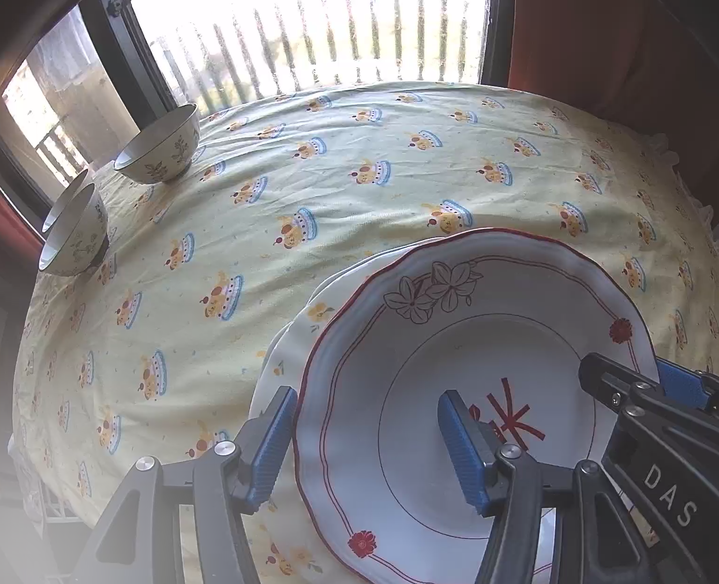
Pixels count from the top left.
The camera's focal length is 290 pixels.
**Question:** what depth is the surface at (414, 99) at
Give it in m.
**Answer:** 0.319 meters.

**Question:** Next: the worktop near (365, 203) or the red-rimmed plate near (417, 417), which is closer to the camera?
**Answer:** The red-rimmed plate.

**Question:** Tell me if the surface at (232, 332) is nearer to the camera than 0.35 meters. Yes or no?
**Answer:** Yes.

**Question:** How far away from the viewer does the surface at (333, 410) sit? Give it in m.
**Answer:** 0.107 meters.

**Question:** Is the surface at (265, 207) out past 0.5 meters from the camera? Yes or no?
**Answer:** No.

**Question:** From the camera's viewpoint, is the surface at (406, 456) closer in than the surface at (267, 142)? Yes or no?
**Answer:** Yes.

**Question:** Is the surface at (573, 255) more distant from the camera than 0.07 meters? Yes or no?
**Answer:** Yes.

